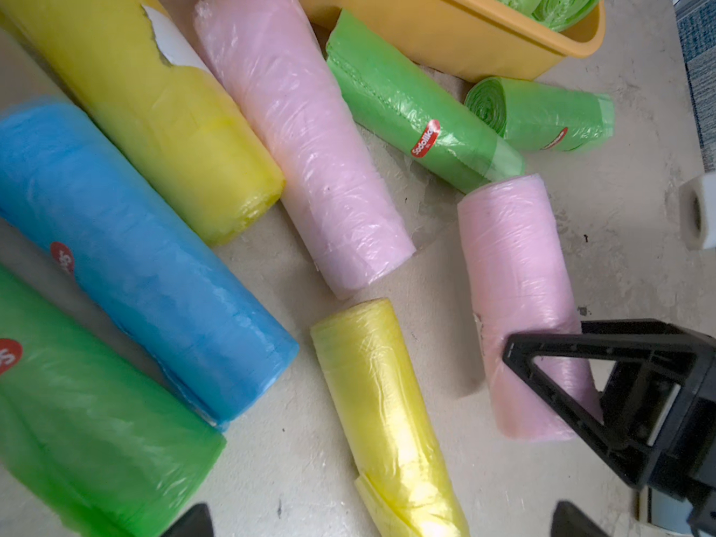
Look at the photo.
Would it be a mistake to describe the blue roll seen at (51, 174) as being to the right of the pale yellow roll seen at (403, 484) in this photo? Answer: yes
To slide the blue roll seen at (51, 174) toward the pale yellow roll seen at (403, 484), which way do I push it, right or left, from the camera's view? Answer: right
